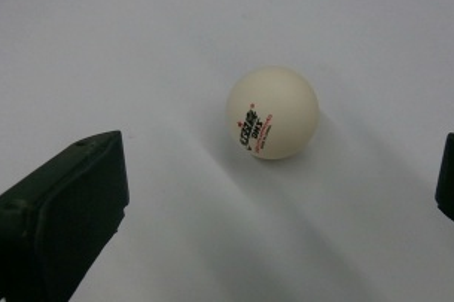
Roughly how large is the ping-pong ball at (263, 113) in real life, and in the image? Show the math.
True span ~ 3.7 cm
Edge pixels: (227, 113), (319, 113)
Span in pixels = 319 - 227 = 92 px
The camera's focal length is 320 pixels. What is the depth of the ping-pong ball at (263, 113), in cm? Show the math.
Depth = focal length * true span / span in pixels = 320 * 3.7 / 92 = 12.9 cm
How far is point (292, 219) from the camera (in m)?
0.139
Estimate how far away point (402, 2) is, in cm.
20.9
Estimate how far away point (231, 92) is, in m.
0.133
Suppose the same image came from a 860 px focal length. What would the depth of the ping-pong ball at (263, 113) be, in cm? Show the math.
Depth = focal length * true span / span in pixels = 860 * 3.7 / 92 = 34.6 cm
